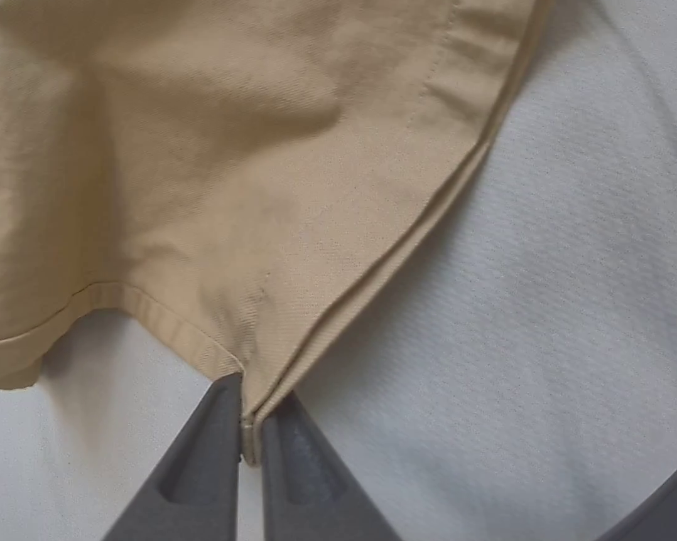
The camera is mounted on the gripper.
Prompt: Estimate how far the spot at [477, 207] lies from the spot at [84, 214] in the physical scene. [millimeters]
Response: 133 mm

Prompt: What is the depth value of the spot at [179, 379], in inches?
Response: The camera is 4.2 in from the spot at [179, 379].

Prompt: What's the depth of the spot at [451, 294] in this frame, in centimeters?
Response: Close to 8.2 cm.

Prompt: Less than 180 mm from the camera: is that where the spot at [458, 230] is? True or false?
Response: True.

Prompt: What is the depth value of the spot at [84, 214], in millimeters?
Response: Roughly 99 mm.

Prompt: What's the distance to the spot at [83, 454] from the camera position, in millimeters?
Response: It's 122 mm away.

